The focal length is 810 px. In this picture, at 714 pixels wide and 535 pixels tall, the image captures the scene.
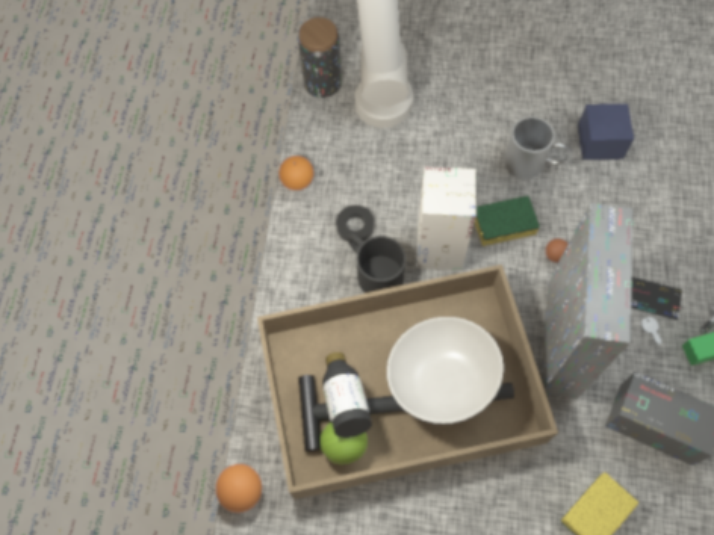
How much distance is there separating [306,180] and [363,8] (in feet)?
1.001

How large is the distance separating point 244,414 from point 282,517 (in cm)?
16.1

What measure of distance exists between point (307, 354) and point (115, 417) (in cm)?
89.4

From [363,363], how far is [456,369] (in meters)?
0.142

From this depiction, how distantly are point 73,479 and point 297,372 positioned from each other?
0.936m

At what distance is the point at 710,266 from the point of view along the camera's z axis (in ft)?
4.314

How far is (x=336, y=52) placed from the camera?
1.353 m

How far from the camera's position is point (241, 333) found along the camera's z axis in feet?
6.698

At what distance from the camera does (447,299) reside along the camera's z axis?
4.260 ft

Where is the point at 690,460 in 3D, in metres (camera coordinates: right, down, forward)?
(0.469, 0.271, 1.178)

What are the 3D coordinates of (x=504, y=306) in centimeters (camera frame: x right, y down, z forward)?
(22.6, 5.9, 126.0)

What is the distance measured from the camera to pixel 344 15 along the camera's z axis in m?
1.527

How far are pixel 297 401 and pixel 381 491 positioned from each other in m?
0.182

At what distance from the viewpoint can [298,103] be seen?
1453 mm

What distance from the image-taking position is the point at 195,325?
205.2 cm

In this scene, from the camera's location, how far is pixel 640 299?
129.5 cm

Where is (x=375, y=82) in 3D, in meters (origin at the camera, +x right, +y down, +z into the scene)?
(0.031, -0.302, 1.313)

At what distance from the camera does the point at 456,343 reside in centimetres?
123.4
